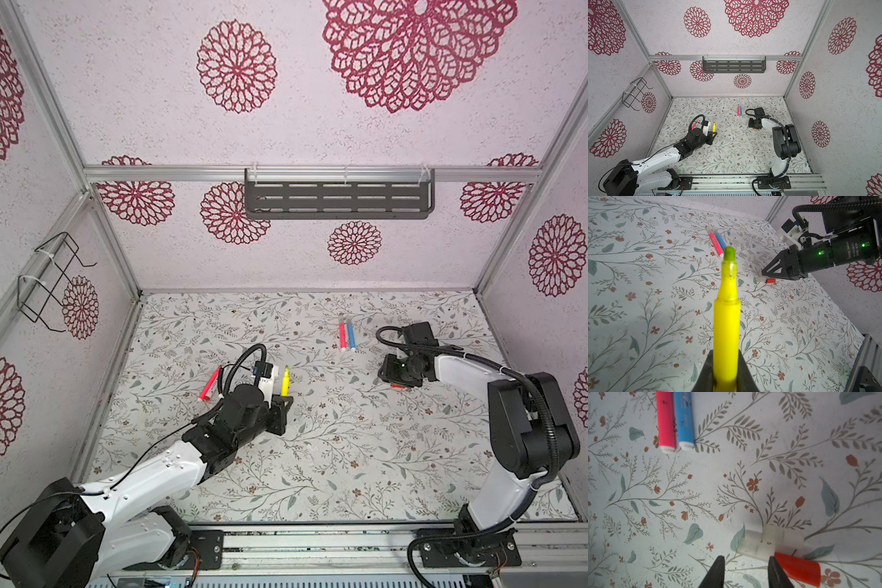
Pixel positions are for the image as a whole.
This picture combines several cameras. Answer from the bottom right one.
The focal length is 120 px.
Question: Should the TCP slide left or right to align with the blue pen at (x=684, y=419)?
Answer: left

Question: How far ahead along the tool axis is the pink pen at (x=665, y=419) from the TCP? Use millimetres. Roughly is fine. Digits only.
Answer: 101

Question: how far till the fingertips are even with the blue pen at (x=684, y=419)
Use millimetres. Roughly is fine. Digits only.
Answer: 90

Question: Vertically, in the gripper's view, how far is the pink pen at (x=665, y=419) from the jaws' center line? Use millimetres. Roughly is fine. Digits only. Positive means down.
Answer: -99

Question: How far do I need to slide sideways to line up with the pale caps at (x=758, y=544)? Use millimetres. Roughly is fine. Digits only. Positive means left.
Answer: -14

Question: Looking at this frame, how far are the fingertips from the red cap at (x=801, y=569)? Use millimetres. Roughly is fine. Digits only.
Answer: 48

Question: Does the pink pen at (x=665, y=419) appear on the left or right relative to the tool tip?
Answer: left

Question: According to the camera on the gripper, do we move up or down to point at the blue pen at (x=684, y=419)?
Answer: up

